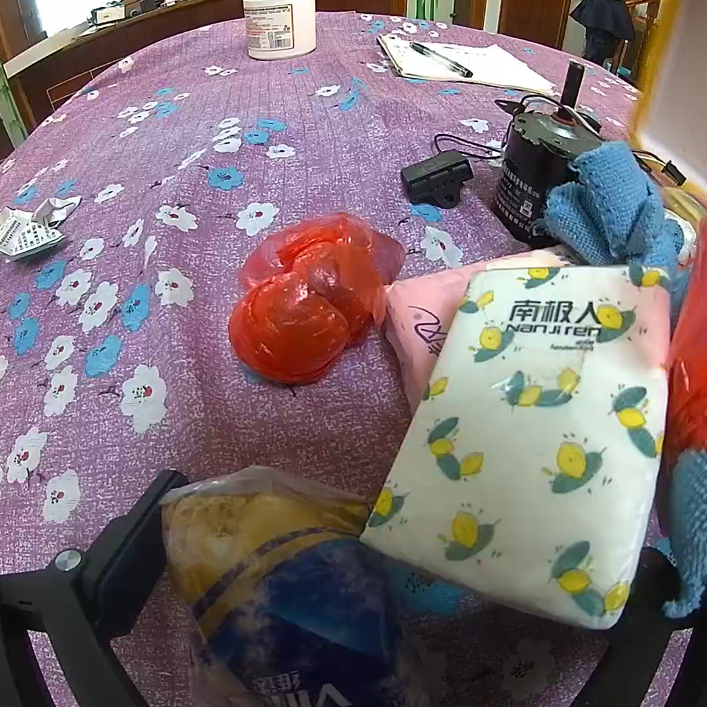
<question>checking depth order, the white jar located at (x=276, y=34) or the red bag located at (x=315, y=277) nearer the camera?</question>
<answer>It's the red bag.</answer>
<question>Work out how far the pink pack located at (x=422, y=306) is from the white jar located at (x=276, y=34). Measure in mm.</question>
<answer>Close to 434 millimetres.</answer>
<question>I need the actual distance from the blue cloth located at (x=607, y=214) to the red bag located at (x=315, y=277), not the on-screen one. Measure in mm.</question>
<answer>Roughly 97 millimetres.</answer>
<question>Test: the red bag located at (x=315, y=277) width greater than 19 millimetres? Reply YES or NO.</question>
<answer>YES.</answer>
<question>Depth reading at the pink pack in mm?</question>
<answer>Looks like 117 millimetres.</answer>
